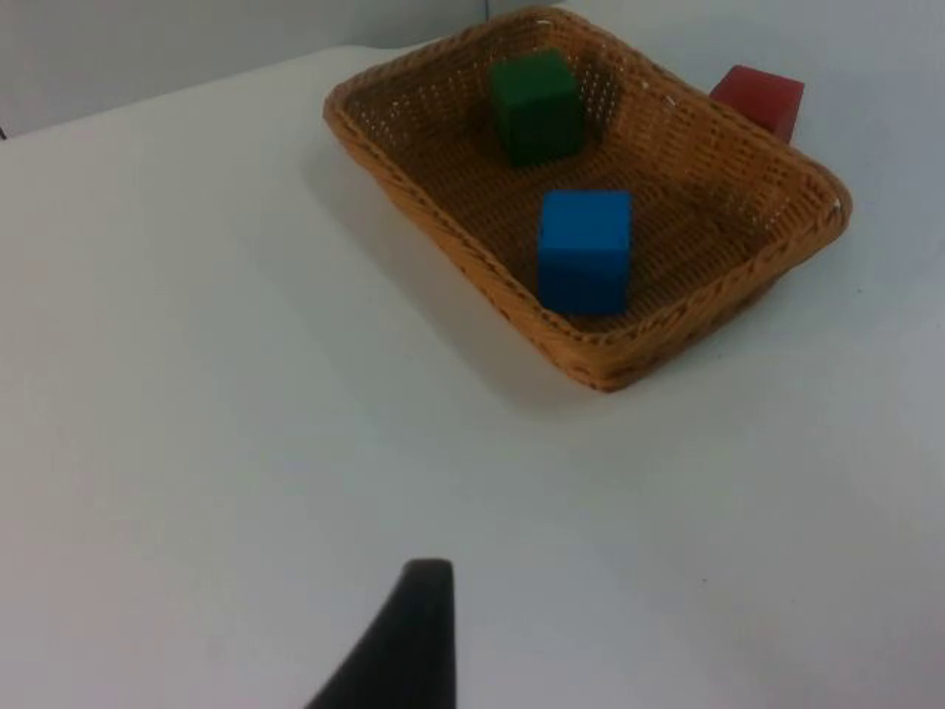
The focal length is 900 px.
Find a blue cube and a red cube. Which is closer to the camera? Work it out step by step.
Blue cube: at (585, 240), depth ~ 48.3 cm
Red cube: at (762, 96), depth ~ 57.6 cm
Compare the depths: 48.3 < 57.6
Closer: blue cube
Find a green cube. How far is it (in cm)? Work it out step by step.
Location: (536, 104)
Edges: (526, 56), (549, 159)
Size in pixels = sqrt((549 - 526)**2 + (159 - 56)**2) = 106 px
Actual size ~ 6.8 cm
Depth = focal length * actual size / size in pixels = 900 * 6.8 / 106 = 57.7 cm
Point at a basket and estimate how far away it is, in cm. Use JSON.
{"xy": [733, 207], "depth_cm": 54.9}
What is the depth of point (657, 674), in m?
0.397
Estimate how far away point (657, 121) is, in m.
0.577
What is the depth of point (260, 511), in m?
0.462
